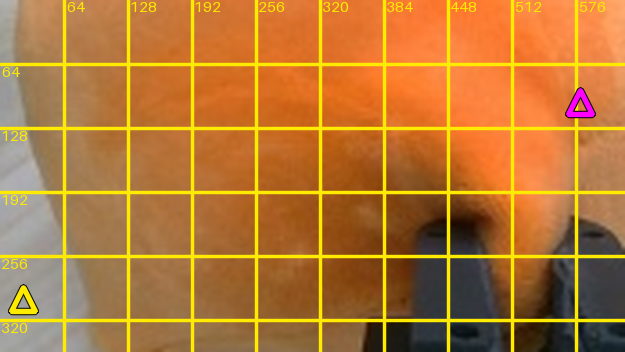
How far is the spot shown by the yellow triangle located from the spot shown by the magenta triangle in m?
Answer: 0.142 meters
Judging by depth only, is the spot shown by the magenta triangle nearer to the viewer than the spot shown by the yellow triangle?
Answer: yep
